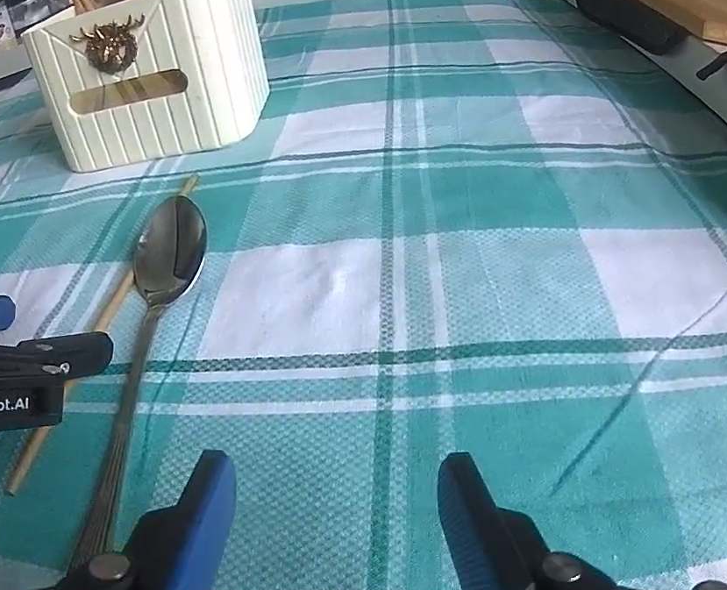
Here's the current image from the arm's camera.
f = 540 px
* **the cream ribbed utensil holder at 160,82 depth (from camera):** 338 mm.
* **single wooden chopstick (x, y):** 117,300
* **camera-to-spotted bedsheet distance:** Not found.
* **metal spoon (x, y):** 167,248
